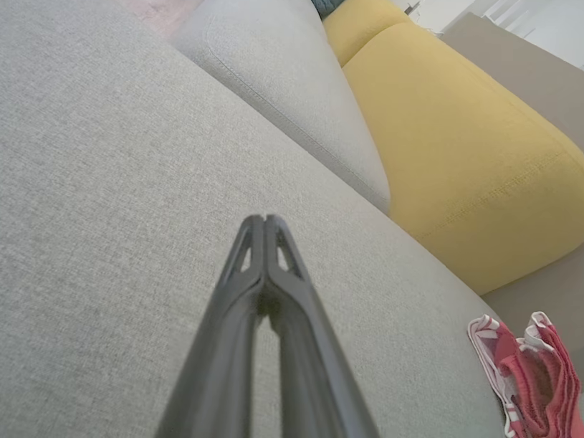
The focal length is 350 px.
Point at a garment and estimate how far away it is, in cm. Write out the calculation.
Position in the image: (527, 373)
Endpoints: (494, 392), (571, 363)
Apparent size = √((571 − 494)² + (392 − 363)²) = 82 px
Physical size ≈ 8.5 cm
Depth = focal length × physical size ÷ apparent size = 350 × 8.5 ÷ 82 = 36.3 cm
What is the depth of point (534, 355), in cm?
37.6
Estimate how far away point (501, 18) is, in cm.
164.1
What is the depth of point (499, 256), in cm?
75.8
